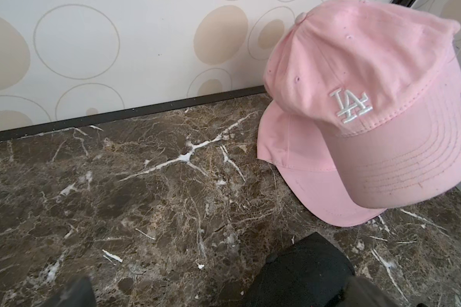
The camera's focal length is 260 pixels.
axial distance tip to the brim at (x=402, y=163) = 147 millimetres
required lateral move for the brim at (x=402, y=163) = Right
